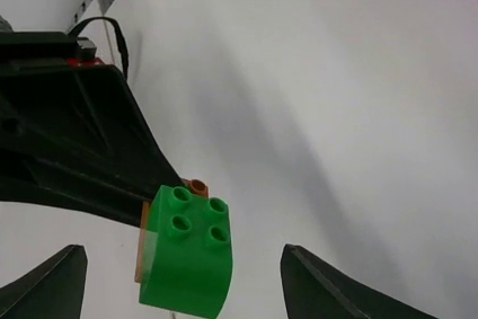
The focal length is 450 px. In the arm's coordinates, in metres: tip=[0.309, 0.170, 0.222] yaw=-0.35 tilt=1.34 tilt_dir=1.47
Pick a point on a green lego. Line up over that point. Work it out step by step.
Green lego: pixel (188, 250)
Where the gripper would land: (227, 267)
Offset right in the picture ≈ -0.011 m
Offset up in the picture ≈ 0.007 m
Picture right, in the arm's axes = (cos(yaw), sin(yaw)) = (cos(-0.35), sin(-0.35)) = (0.939, -0.343)
Picture up, in the arm's axes = (-sin(yaw), cos(yaw)) = (0.343, 0.939)
Move = offset right * picture right + offset up * picture up = -0.011 * (0.939, -0.343) + 0.007 * (0.343, 0.939) = (-0.008, 0.010) m
Goal = tip + move = (0.309, 0.170) + (-0.008, 0.010) = (0.301, 0.180) m
Length of the move = sqrt((-0.008)^2 + 0.010^2) = 0.013 m
Lined up to begin with (within 0.02 m)? 0.013 < 0.02, so yes
